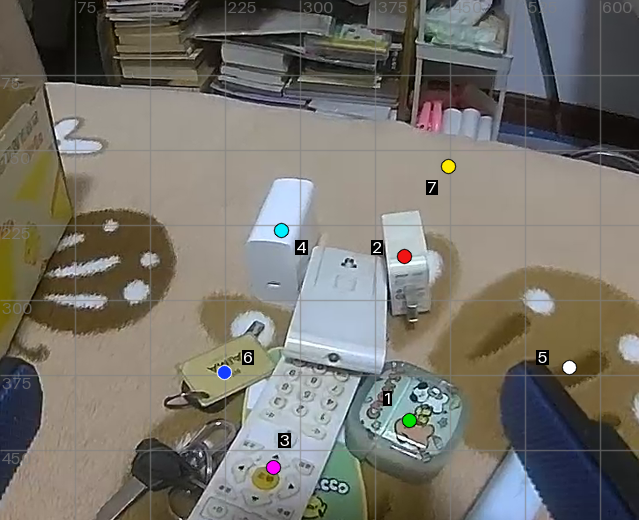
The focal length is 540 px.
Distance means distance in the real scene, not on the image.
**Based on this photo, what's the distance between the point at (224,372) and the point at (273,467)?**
7.4 cm

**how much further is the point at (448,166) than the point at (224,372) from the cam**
16.0 cm

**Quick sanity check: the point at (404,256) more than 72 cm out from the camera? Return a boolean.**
false

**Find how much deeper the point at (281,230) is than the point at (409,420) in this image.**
6.1 cm

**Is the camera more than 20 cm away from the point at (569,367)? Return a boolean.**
true

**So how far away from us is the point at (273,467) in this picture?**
22.4 cm

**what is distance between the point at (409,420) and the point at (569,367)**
11.4 cm

